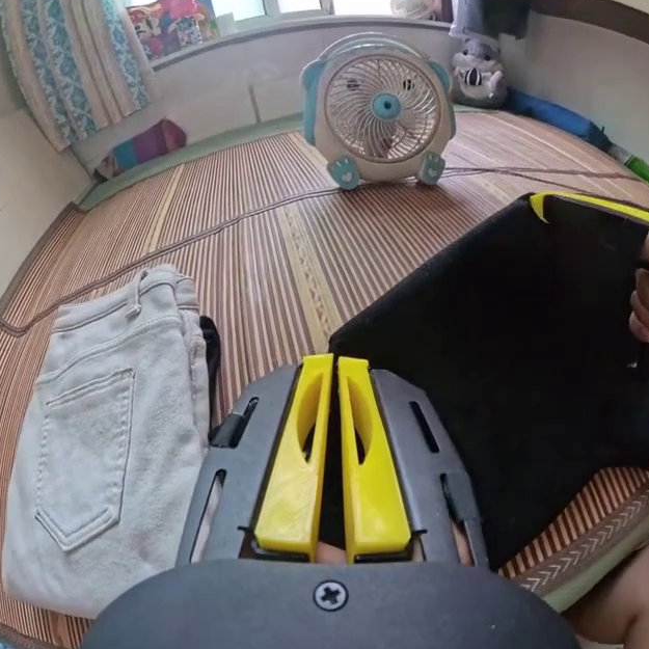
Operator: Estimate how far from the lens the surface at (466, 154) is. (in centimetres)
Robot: 72
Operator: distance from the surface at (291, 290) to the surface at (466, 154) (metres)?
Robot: 0.70
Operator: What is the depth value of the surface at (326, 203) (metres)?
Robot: 0.58
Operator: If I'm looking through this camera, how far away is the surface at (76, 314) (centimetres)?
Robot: 32
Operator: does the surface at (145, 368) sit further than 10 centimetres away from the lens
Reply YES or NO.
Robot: YES
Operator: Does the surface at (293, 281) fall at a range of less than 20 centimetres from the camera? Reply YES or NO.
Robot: NO
